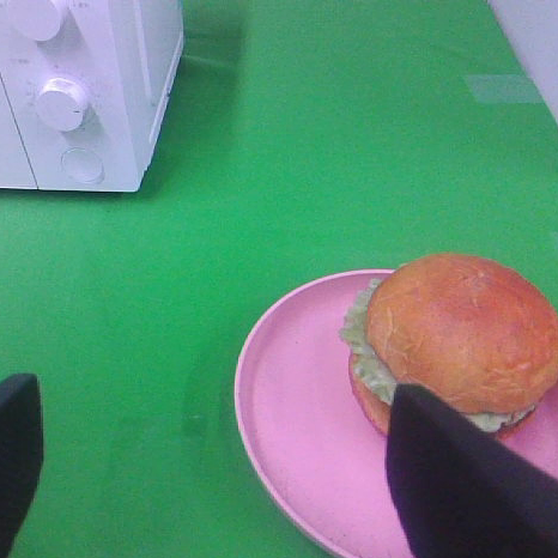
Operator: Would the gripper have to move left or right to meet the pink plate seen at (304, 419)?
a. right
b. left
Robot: a. right
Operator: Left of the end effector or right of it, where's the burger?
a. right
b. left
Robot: a. right
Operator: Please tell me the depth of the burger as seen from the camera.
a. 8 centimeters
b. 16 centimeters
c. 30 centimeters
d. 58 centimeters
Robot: c. 30 centimeters
